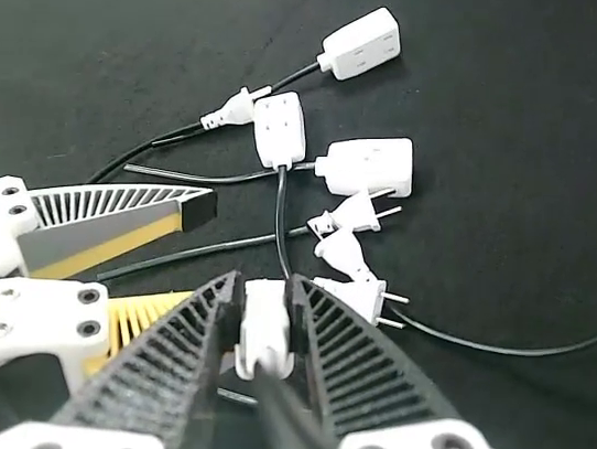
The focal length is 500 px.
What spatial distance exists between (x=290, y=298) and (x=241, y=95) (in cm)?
23.1

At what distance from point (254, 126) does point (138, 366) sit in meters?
0.24

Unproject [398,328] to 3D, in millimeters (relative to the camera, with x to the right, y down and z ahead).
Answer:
(49, 51, 249)

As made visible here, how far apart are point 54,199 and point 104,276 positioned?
0.13 m

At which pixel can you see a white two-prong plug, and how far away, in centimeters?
(262, 331), 11.8 centimeters

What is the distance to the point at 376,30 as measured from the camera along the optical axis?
0.31 m

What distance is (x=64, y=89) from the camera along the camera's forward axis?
1.220ft

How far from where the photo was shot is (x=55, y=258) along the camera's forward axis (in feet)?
0.54

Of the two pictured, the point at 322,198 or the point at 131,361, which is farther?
the point at 322,198

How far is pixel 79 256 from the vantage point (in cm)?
17.1

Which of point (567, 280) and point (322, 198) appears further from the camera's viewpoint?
point (322, 198)

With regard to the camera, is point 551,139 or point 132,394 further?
point 551,139

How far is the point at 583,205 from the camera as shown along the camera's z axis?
25.6 centimetres

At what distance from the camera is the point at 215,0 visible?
1.253 ft

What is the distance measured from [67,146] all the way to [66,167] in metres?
0.02

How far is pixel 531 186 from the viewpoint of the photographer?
266mm

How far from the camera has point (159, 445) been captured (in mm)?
75

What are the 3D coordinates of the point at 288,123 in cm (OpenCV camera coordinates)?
(-0.6, -6.1, 30.0)
